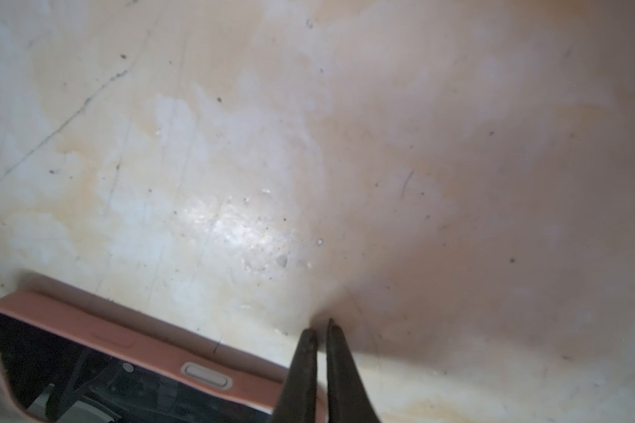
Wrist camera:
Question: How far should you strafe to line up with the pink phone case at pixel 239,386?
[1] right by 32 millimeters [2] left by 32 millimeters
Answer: 2

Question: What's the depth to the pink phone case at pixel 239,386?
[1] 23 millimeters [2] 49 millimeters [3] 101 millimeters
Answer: 3

